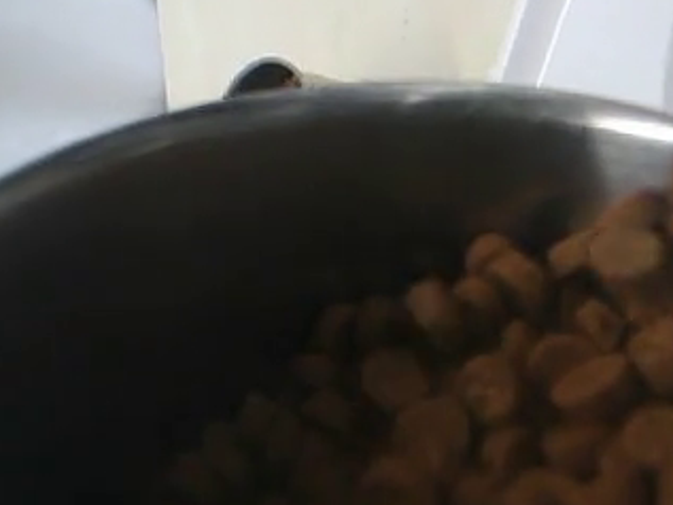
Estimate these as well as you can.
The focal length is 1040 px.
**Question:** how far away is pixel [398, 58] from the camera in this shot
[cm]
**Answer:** The camera is 46.3 centimeters from pixel [398, 58].

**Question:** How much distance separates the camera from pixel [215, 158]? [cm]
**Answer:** It's 11.6 centimeters away.

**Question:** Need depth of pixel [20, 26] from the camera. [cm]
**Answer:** About 62.1 centimeters.

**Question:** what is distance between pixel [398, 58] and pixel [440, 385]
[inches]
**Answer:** About 14.4 inches apart.

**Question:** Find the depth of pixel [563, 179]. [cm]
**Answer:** It's roughly 11.8 centimeters from the lens.

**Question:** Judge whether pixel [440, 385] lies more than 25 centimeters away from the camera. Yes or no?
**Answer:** No

